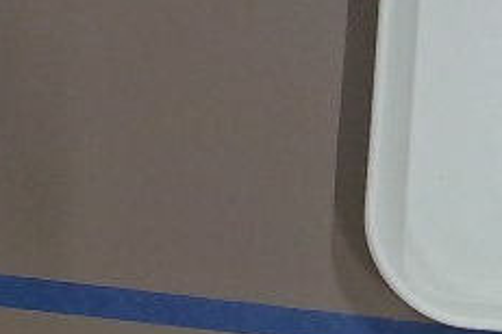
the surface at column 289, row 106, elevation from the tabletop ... 0 millimetres
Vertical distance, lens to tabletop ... 318 millimetres
